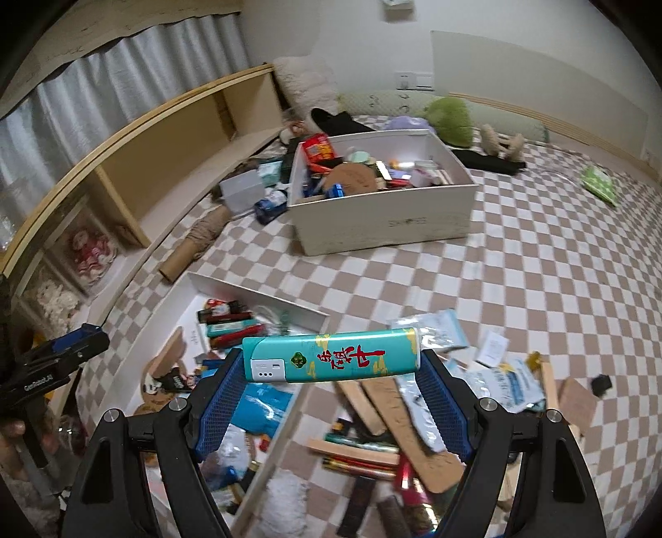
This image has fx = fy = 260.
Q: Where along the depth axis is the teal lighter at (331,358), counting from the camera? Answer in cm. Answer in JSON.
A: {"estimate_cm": 10.1}
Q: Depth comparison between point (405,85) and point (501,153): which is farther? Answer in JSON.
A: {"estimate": "point (405,85)"}
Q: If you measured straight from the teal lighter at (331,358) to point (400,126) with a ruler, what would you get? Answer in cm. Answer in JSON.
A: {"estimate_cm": 71.3}
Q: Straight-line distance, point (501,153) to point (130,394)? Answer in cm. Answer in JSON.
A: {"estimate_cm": 105.8}
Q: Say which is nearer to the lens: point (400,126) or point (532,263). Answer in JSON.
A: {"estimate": "point (532,263)"}
